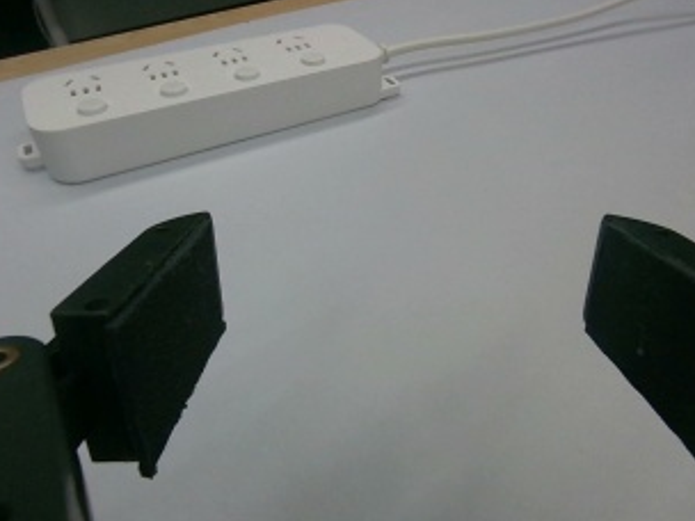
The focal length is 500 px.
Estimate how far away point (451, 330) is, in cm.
19.8
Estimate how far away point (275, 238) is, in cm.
23.7
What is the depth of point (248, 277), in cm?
21.8
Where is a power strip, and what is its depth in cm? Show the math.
Position in the image: (204, 99)
Edge pixels: (30, 136), (382, 65)
Size in the image = √((382 − 30)² + (136 − 65)²) = 359 px
Real size ≈ 19.6 cm
Depth = focal length × real size ÷ size in the image = 500 × 19.6 ÷ 359 = 27.3 cm
